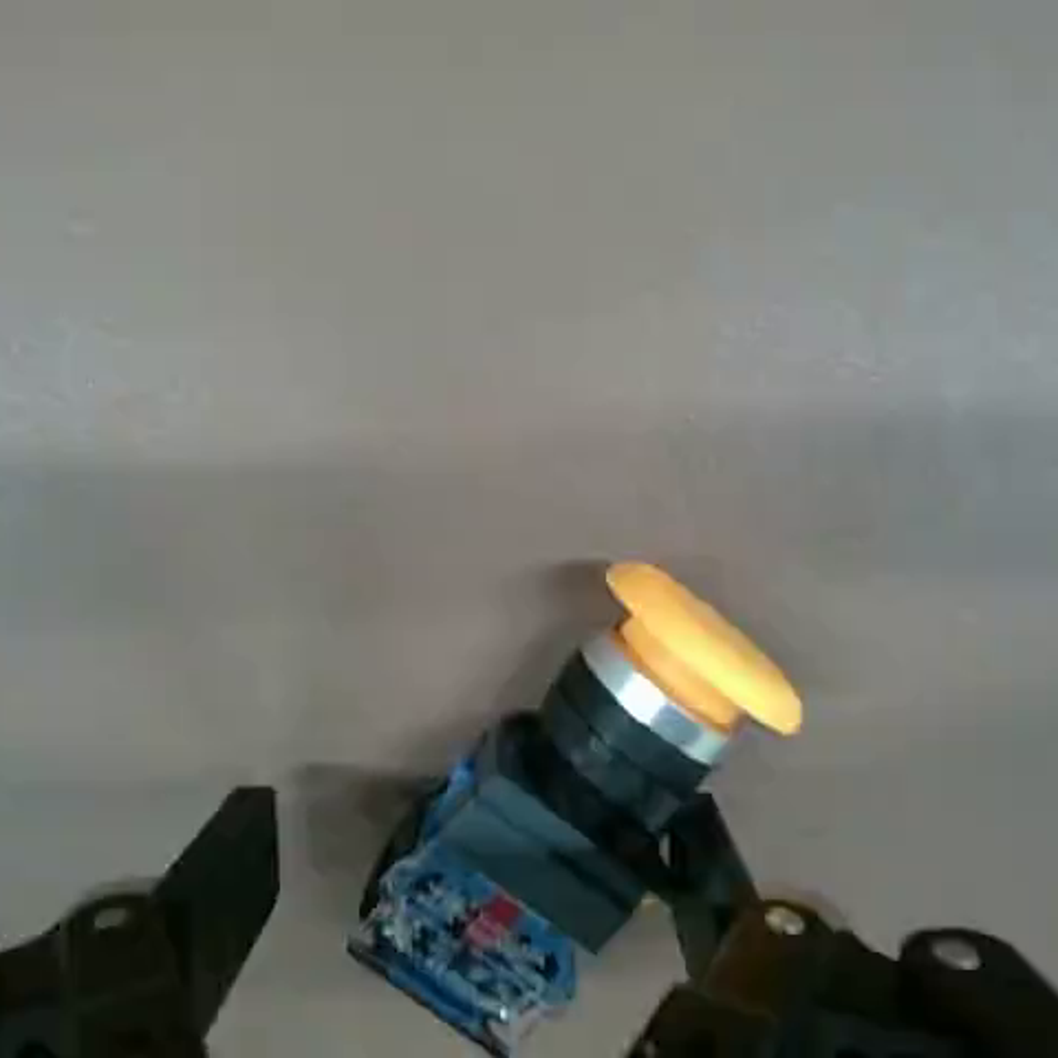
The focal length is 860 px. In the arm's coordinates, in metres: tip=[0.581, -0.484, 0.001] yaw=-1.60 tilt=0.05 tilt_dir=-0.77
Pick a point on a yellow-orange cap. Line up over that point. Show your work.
Yellow-orange cap: at (677, 638)
Going straight down, the gripper lands at: (476, 818)
Gap right in the image: about 0.030 m
Gap up in the image: about 0.041 m
Image right, in the arm's axes = (cos(yaw), sin(yaw)) = (cos(-1.60), sin(-1.60)) = (-0.029, -1.000)
Image up, in the arm's axes = (-sin(yaw), cos(yaw)) = (1.000, -0.029)
Move = gap right * image right + gap up * image up = 0.030 * (-0.029, -1.000) + 0.041 * (1.000, -0.029) = (0.040, -0.031) m
Target = tip + move = (0.581, -0.484) + (0.040, -0.031) = (0.621, -0.515) m
Distance to move = sqrt(0.040^2 + (-0.031)^2) = 0.051 m
Lined up already (within 0.02 m)? 0.051 >= 0.02, so no
